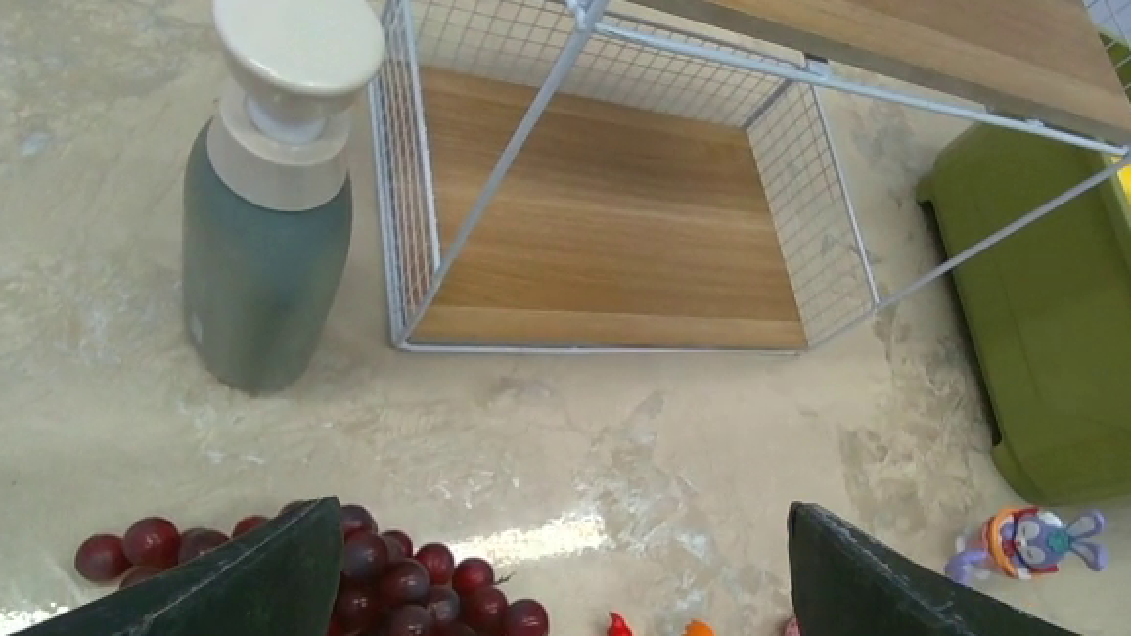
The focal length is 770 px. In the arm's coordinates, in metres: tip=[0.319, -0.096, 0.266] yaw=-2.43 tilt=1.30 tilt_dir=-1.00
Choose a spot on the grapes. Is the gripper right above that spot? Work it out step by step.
Grapes: at (425, 629)
Spot straight below the gripper: (363, 631)
Offset right in the picture ≈ 0.021 m
Offset up in the picture ≈ 0.000 m
Picture right, in the arm's axes = (cos(yaw), sin(yaw)) = (cos(-2.43), sin(-2.43)) = (-0.757, -0.653)
Picture up, in the arm's axes = (-sin(yaw), cos(yaw)) = (0.653, -0.757)
Move = offset right × picture right + offset up × picture up = 0.021 × (-0.757, -0.653) + 0.000 × (0.653, -0.757) = (-0.016, -0.014) m
Target = tip + move = (0.319, -0.096) + (-0.016, -0.014) = (0.303, -0.110) m
Length of the move = √((-0.016)² + (-0.014)²) = 0.021 m
Lined up (within 0.02 m)? 0.021 ≥ 0.02, so no
